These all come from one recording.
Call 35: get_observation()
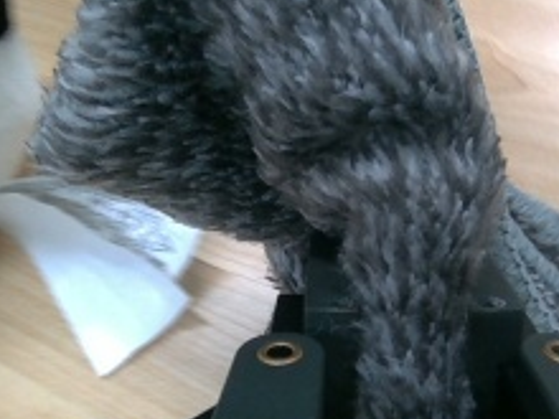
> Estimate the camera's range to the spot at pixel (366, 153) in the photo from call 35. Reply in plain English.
76 millimetres, roughly.
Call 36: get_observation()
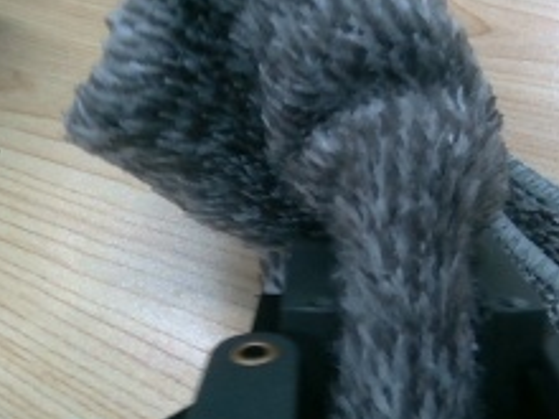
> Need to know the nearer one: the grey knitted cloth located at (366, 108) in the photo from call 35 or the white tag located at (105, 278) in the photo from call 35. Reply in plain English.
The grey knitted cloth, by the look of it.
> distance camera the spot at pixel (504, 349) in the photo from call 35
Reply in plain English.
I'd estimate 70 millimetres.
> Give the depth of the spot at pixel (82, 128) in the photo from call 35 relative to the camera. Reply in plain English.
The spot at pixel (82, 128) in the photo from call 35 sits about 86 millimetres away.
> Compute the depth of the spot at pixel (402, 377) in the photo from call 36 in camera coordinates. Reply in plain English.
Somewhere near 65 millimetres.
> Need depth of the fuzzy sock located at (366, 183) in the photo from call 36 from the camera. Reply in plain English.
Somewhere near 74 millimetres.
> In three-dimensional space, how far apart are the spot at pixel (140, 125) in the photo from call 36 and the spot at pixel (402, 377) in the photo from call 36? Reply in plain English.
Somewhere around 56 millimetres.
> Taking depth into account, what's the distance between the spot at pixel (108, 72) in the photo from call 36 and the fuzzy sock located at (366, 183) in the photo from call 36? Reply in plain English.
It comes to 45 millimetres.
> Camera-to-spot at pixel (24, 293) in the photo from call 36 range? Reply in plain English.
Close to 139 millimetres.
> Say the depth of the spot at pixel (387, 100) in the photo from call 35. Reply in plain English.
I'd estimate 73 millimetres.
